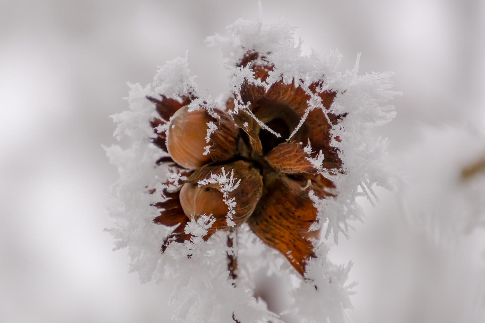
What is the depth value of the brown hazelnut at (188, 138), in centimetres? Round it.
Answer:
It's 10 cm away.
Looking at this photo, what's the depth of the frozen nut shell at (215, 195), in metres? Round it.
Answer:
Close to 0.10 m.
